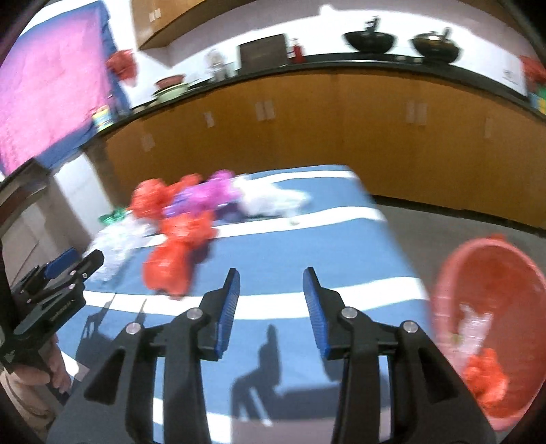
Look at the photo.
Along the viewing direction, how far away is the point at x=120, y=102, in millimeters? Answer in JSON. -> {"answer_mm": 1204}
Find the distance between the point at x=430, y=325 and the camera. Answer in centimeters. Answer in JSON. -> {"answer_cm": 14.3}
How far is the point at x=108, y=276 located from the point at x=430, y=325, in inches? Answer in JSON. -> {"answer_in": 16.5}
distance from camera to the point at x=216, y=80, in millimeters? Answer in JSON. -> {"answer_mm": 1343}
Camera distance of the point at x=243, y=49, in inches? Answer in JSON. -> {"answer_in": 47.7}
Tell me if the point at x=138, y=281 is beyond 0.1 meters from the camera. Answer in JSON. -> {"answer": true}
